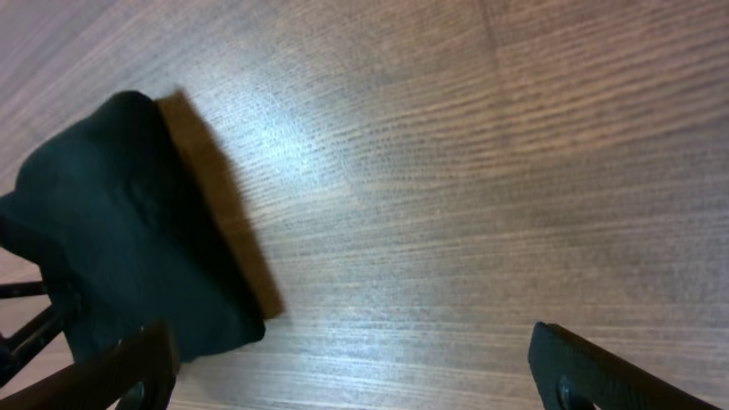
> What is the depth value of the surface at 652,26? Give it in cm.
Around 11.7 cm.
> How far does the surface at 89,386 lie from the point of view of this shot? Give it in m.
0.064 m or so.
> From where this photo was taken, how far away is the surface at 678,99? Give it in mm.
Somewhere near 119 mm.
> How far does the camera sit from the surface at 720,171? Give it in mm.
Depth: 119 mm.
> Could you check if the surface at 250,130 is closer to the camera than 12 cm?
no
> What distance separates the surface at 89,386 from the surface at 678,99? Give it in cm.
17.4 cm or so.
